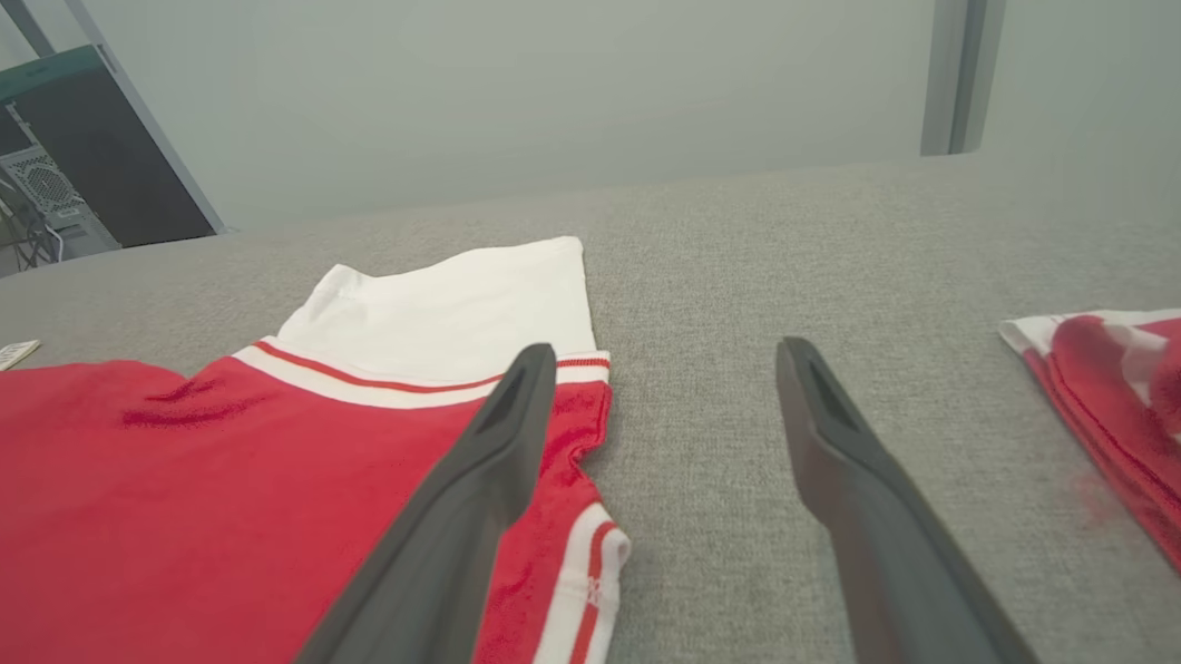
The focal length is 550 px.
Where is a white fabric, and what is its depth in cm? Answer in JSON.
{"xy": [432, 323], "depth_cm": 23.5}
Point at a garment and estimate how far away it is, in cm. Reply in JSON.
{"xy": [175, 505], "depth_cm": 17.9}
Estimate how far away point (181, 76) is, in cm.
63.4
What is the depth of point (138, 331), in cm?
31.6
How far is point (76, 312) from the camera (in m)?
0.369
